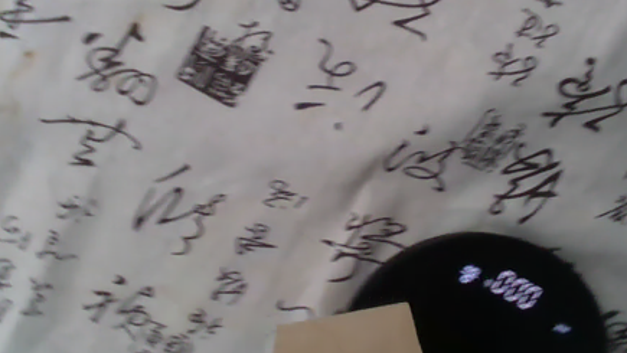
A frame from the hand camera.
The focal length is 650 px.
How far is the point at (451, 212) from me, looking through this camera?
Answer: 0.335 m
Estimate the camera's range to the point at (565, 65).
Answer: 0.305 m
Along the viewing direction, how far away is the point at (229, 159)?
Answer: 0.325 m
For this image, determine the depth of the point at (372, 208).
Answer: 0.331 m
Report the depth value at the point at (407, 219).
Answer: 0.335 m
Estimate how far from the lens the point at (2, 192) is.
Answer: 0.330 m
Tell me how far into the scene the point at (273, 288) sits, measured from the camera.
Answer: 0.344 m
